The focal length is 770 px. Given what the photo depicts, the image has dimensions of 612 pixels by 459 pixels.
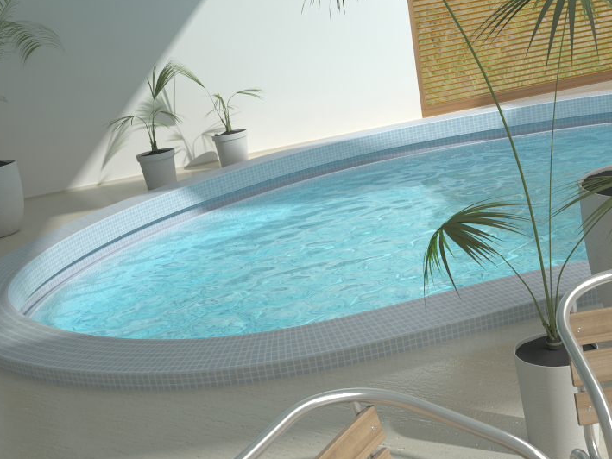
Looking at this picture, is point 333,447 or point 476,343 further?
point 476,343

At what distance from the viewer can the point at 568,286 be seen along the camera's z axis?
3436 millimetres

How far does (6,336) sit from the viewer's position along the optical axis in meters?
4.07

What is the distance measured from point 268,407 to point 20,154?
6741mm

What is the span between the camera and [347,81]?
30.5 ft

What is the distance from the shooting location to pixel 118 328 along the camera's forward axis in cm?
489

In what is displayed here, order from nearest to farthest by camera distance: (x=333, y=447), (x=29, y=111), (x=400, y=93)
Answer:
1. (x=333, y=447)
2. (x=29, y=111)
3. (x=400, y=93)

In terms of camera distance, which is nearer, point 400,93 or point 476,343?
point 476,343

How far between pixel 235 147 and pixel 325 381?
5.76m

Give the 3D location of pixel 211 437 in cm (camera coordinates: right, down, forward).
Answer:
(-35, 77, 282)

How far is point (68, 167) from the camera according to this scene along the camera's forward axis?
888cm

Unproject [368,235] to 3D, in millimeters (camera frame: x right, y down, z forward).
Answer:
(483, 50, 5968)

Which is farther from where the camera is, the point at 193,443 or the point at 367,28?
the point at 367,28

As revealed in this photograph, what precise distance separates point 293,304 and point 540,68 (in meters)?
12.9

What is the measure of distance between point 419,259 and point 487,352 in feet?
6.94

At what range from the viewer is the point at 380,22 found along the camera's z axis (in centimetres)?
921

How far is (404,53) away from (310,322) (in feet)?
18.8

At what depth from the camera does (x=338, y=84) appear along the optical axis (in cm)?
929

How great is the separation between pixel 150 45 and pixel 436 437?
7.14 metres

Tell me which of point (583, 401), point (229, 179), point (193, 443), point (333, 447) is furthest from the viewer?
point (229, 179)

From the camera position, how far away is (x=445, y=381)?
9.65ft

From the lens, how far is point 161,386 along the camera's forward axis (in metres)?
3.28

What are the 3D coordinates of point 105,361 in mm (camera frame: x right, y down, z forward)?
(-918, 604, 3497)
